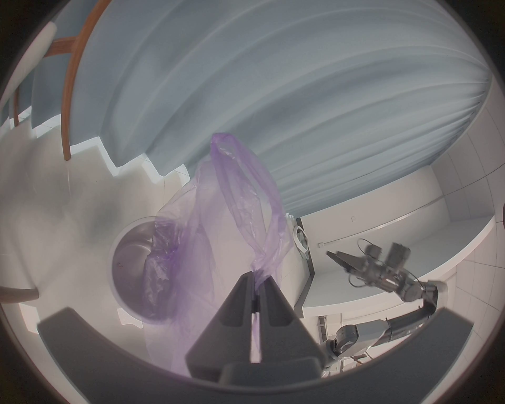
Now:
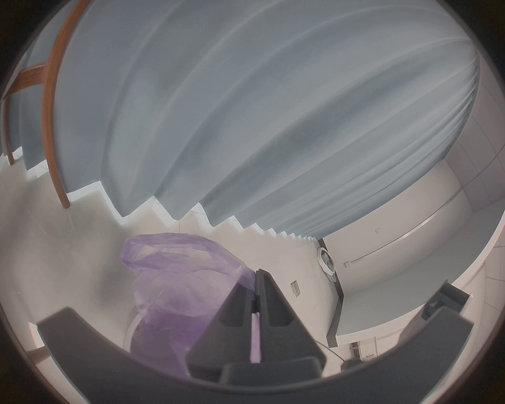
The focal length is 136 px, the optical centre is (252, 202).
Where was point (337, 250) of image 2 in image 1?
[312, 230]
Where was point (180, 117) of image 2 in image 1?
[174, 86]
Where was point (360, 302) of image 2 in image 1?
[329, 281]
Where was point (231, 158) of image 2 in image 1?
[211, 122]
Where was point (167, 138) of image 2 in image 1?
[163, 102]
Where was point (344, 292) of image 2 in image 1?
[315, 270]
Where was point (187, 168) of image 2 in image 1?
[176, 129]
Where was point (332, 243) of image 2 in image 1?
[308, 223]
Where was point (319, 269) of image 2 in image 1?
[293, 246]
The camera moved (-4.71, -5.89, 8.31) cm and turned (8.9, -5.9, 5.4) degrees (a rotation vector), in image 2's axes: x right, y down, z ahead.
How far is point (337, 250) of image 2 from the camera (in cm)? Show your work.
In image 1: (312, 230)
Lens distortion: too large to triangulate
Depth: about 179.6 cm
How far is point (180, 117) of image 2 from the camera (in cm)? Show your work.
In image 1: (174, 86)
Lens distortion: too large to triangulate
Depth: about 18.5 cm
